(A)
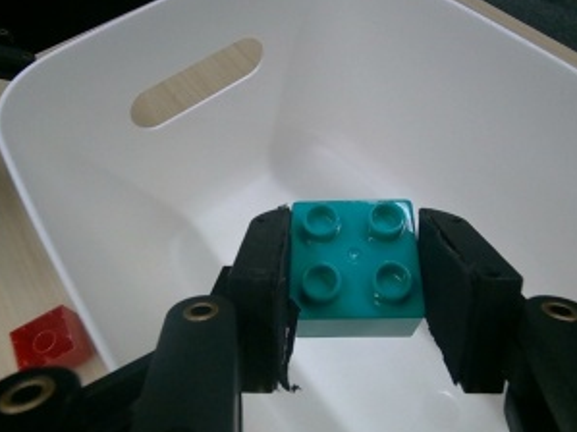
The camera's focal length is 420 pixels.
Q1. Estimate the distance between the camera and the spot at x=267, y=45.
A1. 24.2 cm

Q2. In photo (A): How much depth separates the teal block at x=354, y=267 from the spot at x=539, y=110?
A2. 7.4 cm

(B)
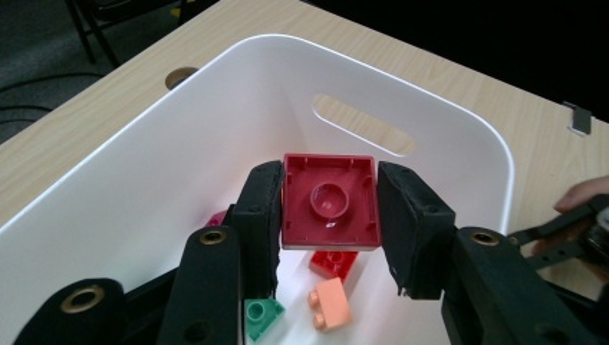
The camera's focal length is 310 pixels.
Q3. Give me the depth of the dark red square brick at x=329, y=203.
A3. 9.6 cm

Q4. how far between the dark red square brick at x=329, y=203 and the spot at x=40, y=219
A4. 13.0 cm

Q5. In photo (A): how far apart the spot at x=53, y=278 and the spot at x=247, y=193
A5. 14.4 cm

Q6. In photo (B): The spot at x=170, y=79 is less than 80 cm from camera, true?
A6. Yes

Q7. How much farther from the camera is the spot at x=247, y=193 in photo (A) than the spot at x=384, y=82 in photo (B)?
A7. 11.2 cm

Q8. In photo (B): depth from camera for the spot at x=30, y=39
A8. 140.1 cm

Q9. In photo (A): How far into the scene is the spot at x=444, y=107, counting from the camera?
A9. 21.5 cm

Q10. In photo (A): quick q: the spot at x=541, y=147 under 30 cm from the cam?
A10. Yes

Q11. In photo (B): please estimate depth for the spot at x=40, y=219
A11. 13.6 cm

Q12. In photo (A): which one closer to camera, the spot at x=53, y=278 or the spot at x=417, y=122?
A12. The spot at x=417, y=122

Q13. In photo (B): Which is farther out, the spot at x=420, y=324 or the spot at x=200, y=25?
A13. The spot at x=200, y=25

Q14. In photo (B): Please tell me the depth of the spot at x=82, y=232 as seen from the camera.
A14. 16.0 cm

